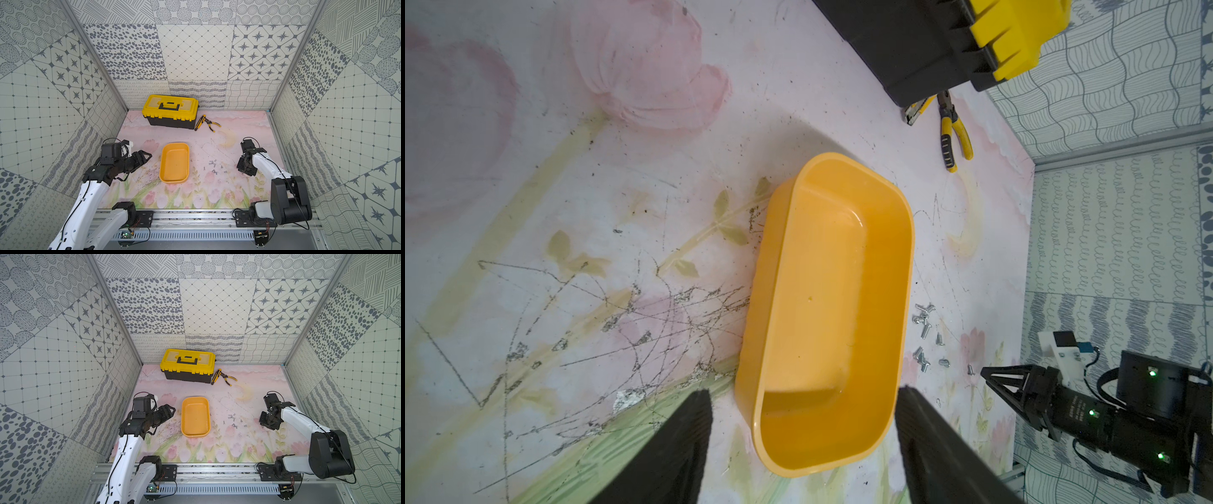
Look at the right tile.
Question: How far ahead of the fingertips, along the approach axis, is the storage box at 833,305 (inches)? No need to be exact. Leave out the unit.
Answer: 8

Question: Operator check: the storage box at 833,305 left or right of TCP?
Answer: right

